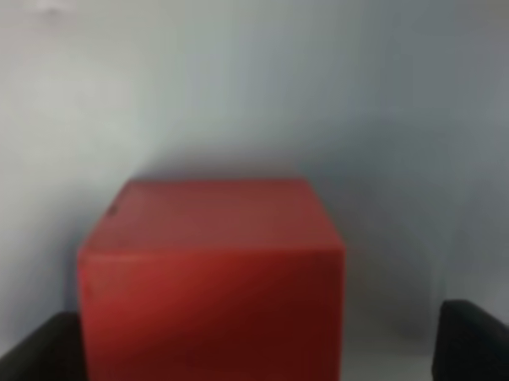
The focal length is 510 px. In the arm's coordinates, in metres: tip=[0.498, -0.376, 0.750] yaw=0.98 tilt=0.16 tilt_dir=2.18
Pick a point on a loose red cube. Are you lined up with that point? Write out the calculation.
Loose red cube: pixel (210, 287)
Where the gripper would land: (256, 335)
Offset right in the picture ≈ -0.012 m
Offset up in the picture ≈ 0.025 m
Picture right, in the arm's axes = (cos(yaw), sin(yaw)) = (cos(0.98), sin(0.98)) = (0.557, 0.830)
Picture up, in the arm's axes = (-sin(yaw), cos(yaw)) = (-0.830, 0.557)
Move = offset right * picture right + offset up * picture up = -0.012 * (0.557, 0.830) + 0.025 * (-0.830, 0.557) = (-0.027, 0.004) m
New position = tip + move = (0.498, -0.376) + (-0.027, 0.004) = (0.471, -0.372) m
Length of the move = sqrt((-0.027)^2 + 0.004^2) = 0.027 m
Lined up (within 0.02 m)? 0.027 >= 0.02, so no
